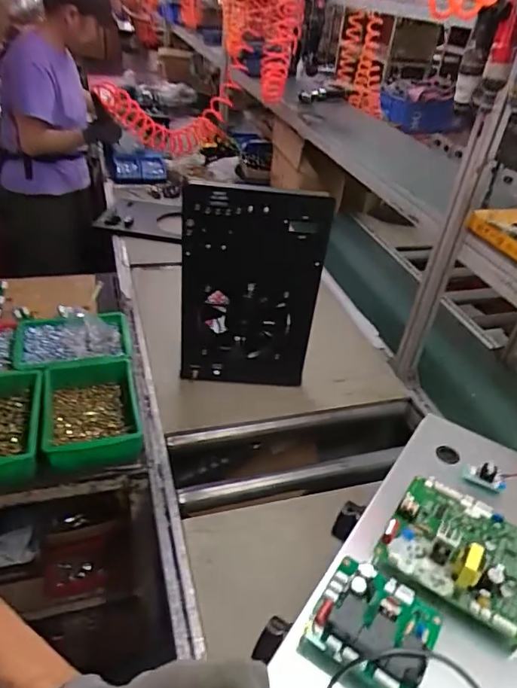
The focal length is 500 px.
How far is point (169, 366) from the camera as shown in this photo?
1.308 meters

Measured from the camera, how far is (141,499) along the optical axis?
0.987 meters

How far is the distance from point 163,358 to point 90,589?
1.870ft

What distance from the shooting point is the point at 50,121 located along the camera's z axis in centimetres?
151.8

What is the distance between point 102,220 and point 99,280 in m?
0.382

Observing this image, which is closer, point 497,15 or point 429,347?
point 497,15

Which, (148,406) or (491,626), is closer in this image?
(491,626)

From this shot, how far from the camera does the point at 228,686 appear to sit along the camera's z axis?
0.950ft

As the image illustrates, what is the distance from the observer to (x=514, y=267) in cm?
101.0

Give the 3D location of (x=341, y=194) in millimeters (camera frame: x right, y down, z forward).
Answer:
(335, -602, 2031)

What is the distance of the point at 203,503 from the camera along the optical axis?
98.7 cm

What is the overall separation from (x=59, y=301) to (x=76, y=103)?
723 millimetres

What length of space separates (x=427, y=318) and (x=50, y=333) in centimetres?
89.4

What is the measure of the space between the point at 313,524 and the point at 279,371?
0.389 metres

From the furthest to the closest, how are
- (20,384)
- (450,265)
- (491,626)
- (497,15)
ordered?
(450,265), (20,384), (497,15), (491,626)

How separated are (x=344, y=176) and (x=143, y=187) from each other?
79.3 centimetres

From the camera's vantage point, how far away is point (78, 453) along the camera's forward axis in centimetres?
92.4

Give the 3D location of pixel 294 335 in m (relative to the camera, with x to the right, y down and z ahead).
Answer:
(0.080, -0.019, 1.134)

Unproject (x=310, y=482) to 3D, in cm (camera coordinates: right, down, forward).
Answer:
(10.5, 28.0, 102.2)

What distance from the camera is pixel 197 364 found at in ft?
3.812

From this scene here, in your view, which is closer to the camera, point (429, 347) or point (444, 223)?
point (444, 223)

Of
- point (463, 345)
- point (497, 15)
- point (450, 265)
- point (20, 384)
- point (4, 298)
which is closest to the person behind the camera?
point (497, 15)

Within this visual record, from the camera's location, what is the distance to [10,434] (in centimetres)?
97.2
